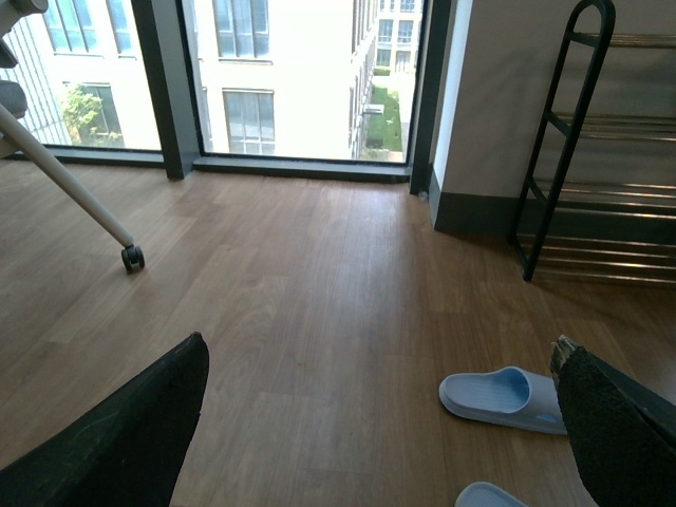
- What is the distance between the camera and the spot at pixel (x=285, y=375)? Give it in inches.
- 28.3 inches
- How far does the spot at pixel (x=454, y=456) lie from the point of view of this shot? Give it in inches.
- 23.4 inches
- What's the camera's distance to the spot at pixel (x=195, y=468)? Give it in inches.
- 22.7 inches
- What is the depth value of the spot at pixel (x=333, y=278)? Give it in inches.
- 38.0 inches
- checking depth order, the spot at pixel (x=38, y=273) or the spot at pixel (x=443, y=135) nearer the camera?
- the spot at pixel (x=38, y=273)
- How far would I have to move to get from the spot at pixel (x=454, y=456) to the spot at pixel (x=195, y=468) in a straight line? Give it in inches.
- 14.3 inches
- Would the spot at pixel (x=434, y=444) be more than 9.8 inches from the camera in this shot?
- yes
